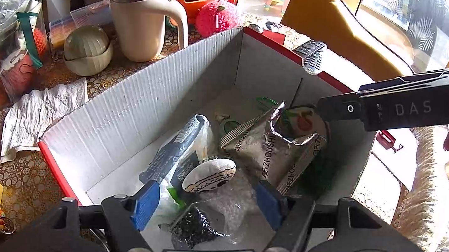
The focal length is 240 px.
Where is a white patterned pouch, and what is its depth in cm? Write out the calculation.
Pixel: (209, 175)
Opposite edges: (183, 189), (234, 161)
Span in pixels = √((234 - 183)² + (189 - 161)²) = 58 px
Physical span ≈ 5.4 cm
Distance from the camera = focal length · physical span / span in pixels = 240 · 5.4 / 58 = 22.3 cm
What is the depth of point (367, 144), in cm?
19.2
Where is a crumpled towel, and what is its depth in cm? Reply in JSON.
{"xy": [41, 114], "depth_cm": 31.4}
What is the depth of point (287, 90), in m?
0.301
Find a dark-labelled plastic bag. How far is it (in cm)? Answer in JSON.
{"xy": [176, 151], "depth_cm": 21.8}
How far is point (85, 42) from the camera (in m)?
0.323
